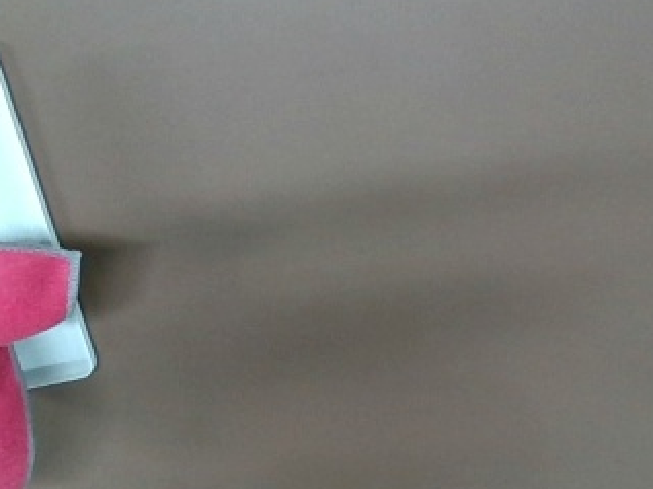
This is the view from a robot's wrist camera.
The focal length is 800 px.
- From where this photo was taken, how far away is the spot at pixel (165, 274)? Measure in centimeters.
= 55.4
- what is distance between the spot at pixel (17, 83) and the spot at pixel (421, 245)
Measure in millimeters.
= 289
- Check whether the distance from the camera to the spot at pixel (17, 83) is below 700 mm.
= yes
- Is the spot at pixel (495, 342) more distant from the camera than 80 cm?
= no
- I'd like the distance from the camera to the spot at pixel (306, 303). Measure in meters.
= 0.555
